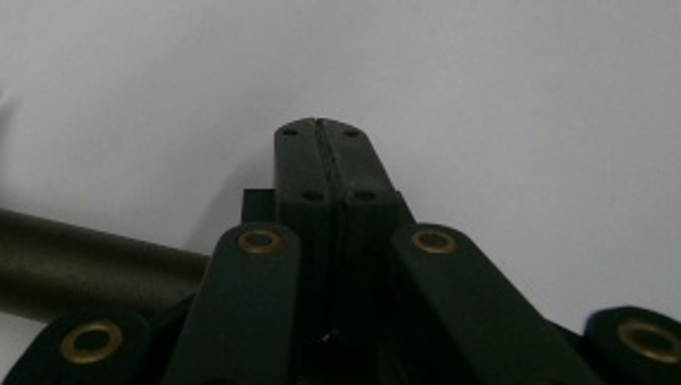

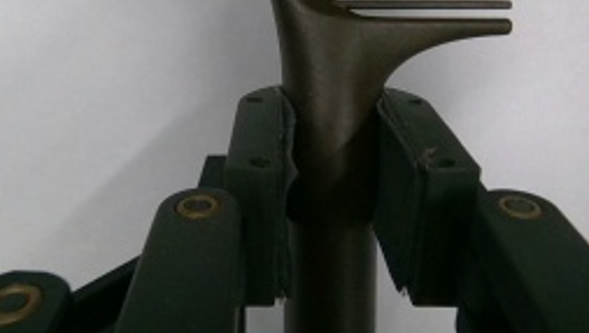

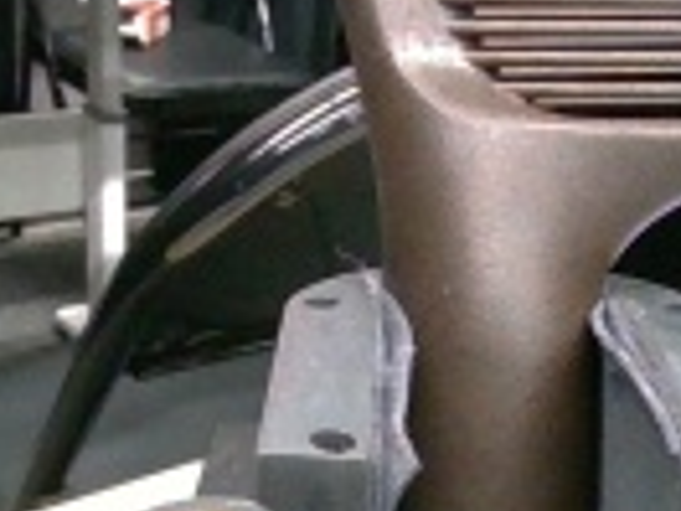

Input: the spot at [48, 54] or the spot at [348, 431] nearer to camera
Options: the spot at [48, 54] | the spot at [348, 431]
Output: the spot at [348, 431]
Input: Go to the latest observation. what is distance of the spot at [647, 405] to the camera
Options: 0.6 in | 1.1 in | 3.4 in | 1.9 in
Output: 3.4 in
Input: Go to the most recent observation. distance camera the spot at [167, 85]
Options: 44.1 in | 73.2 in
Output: 73.2 in
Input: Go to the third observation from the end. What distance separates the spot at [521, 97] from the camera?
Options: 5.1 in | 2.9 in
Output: 5.1 in
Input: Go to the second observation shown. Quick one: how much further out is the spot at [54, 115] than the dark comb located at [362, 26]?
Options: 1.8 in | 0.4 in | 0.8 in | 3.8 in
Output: 1.8 in
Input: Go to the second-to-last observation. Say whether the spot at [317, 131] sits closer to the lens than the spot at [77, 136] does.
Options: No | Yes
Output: Yes
